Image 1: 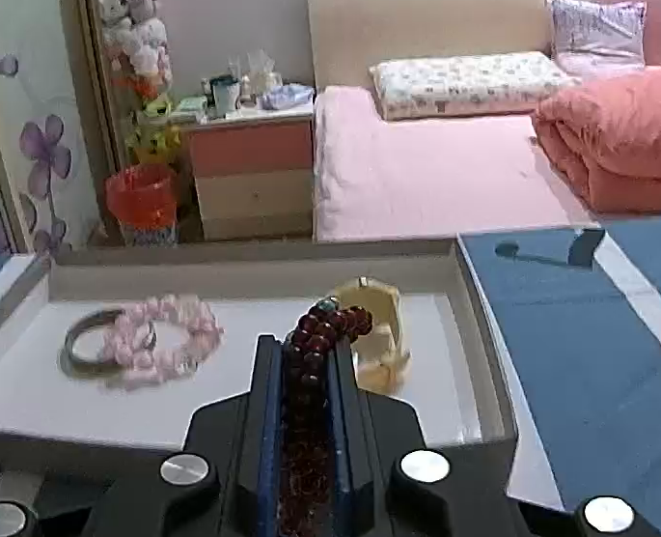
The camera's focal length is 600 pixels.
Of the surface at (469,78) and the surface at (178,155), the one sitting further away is the surface at (178,155).
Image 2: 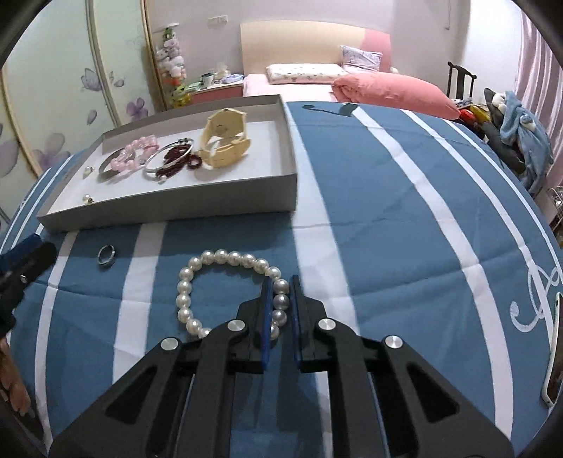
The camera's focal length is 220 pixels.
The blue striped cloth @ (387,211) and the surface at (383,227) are 0.02 m apart.
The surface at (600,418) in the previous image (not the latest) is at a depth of 0.30 m.
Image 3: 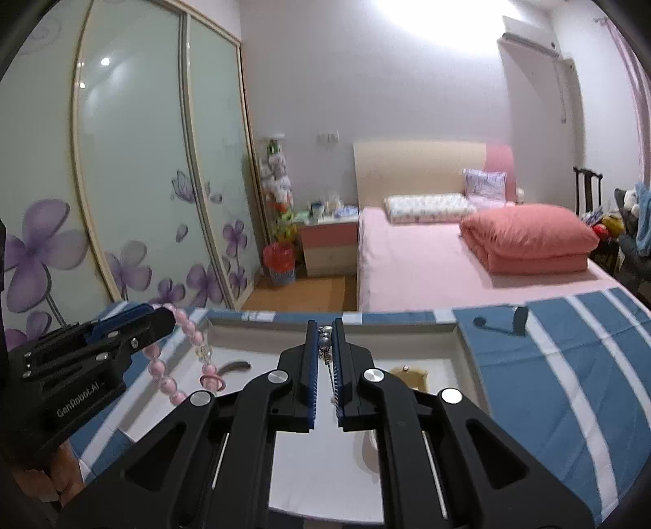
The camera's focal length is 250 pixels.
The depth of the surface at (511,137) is 1.61 m.
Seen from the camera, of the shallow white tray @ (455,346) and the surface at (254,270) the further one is the surface at (254,270).
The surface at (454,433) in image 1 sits 0.30 m from the camera.
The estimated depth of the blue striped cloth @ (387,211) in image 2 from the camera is 0.17 m.
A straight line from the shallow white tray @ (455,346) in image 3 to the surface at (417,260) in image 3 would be 0.97 m long.
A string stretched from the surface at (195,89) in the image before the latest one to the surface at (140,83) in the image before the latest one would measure 0.52 m.
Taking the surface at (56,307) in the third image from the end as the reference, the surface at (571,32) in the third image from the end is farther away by 1.54 m.
